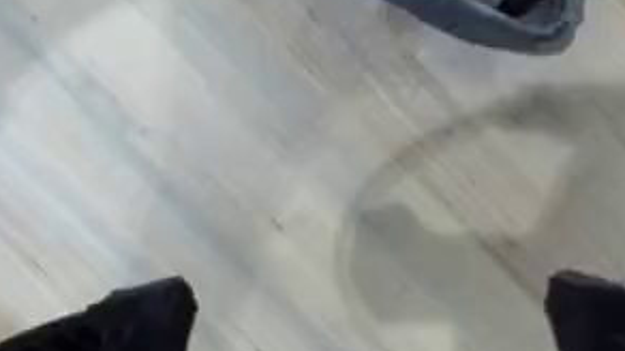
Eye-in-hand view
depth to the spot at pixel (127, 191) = 467 millimetres
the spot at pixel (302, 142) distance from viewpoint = 438 millimetres
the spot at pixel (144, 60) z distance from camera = 455 millimetres
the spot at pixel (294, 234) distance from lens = 445 millimetres
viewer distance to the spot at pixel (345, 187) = 435 millimetres
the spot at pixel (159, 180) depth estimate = 461 millimetres
